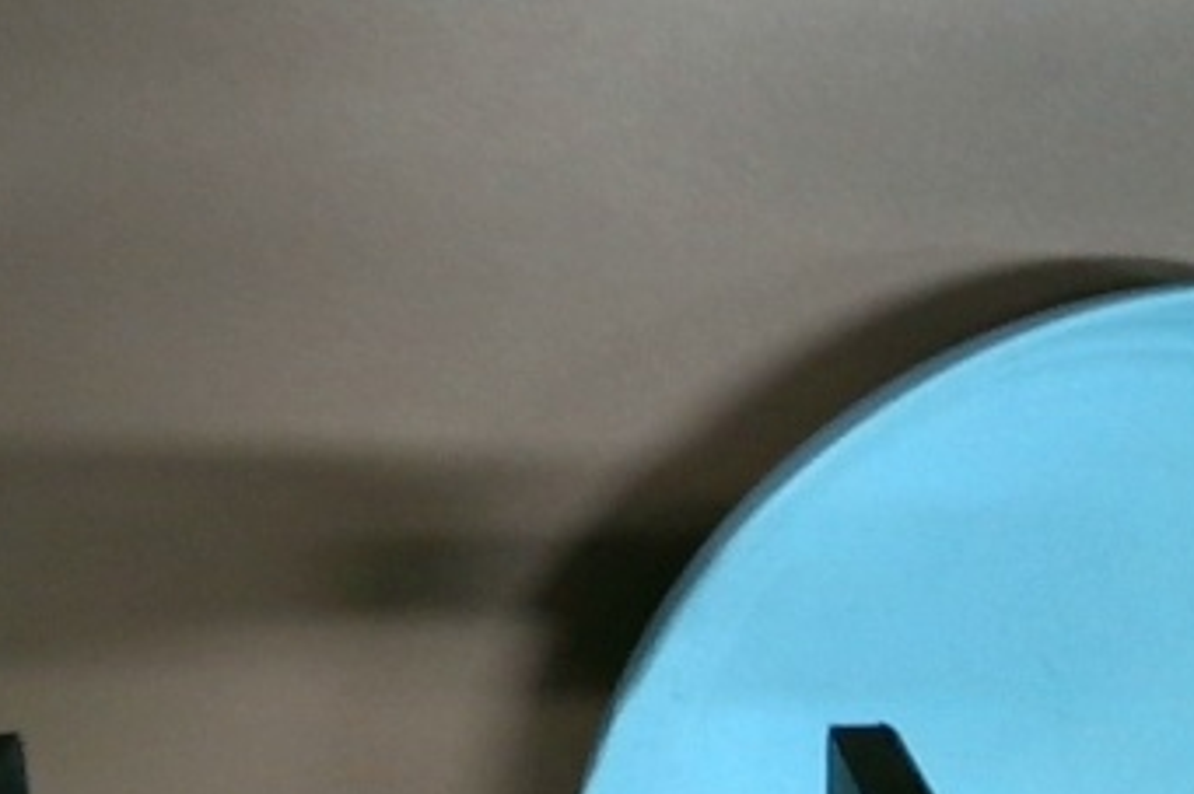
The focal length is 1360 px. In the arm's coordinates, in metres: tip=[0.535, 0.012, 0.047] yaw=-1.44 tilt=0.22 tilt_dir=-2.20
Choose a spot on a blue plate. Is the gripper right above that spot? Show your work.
Blue plate: at (1146, 669)
Where the gripper would land: (398, 546)
Gap right in the image ≈ 0.132 m
Gap up in the image ≈ -0.034 m
Image right, in the arm's axes = (cos(yaw), sin(yaw)) = (cos(-1.44), sin(-1.44)) = (0.130, -0.991)
Image up, in the arm's axes = (-sin(yaw), cos(yaw)) = (0.991, 0.130)
Move = gap right * image right + gap up * image up = 0.132 * (0.130, -0.991) + (-0.034) * (0.991, 0.130) = (-0.017, -0.135) m
Goal = tip + move = (0.535, 0.012) + (-0.017, -0.135) = (0.518, -0.123) m
Length of the move = sqrt((-0.017)^2 + (-0.135)^2) = 0.136 m
Lined up (within 0.02 m)? 0.136 >= 0.02, so no
